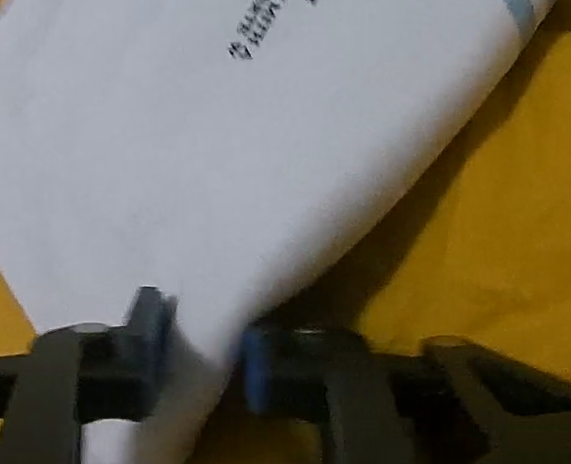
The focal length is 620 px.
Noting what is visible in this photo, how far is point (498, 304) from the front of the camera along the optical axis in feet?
0.450

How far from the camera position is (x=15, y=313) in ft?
0.805

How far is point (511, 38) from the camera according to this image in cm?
13.4

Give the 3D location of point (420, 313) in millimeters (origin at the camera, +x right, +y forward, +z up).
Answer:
(33, 149, -20)

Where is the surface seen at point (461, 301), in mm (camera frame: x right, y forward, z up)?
(42, 143, -17)

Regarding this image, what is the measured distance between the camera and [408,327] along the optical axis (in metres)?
0.149

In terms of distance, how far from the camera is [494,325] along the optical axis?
0.136 metres

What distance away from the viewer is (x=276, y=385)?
99mm

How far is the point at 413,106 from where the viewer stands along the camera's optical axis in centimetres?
13.8

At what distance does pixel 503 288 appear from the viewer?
137 mm

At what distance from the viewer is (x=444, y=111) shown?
137 millimetres
